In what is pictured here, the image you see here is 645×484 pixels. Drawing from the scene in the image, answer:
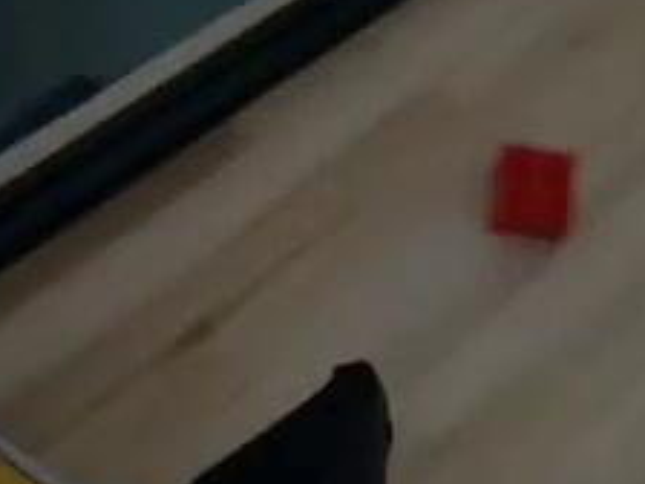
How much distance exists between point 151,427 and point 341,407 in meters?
0.271

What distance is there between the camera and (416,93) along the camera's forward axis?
404 millimetres

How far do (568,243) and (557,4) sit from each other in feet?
0.393

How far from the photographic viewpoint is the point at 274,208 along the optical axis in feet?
1.259

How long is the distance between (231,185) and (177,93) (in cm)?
4.3

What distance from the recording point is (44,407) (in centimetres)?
35.5

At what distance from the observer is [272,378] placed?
1.173ft

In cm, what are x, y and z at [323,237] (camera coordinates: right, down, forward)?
(0.2, -0.2, 37.9)

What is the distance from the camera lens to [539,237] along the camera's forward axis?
37.6 cm

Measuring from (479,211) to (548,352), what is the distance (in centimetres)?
6.6

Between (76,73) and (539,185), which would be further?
(76,73)

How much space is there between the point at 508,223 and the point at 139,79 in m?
0.159

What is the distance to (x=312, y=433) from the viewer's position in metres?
0.086

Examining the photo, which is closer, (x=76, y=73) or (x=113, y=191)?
(x=113, y=191)

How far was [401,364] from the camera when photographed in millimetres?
359

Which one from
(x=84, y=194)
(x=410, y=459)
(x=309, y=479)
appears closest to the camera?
(x=309, y=479)

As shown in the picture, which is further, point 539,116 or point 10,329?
point 539,116

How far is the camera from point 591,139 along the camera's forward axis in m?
0.395

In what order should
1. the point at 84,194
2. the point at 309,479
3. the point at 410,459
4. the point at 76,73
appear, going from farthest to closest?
1. the point at 76,73
2. the point at 84,194
3. the point at 410,459
4. the point at 309,479

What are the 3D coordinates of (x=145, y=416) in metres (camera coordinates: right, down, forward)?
(-0.063, 0.063, 0.353)

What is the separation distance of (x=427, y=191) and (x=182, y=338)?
0.113 metres

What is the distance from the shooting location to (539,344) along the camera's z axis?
0.361 meters

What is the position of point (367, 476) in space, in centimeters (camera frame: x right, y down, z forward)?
(0.5, 2.3, 9.0)
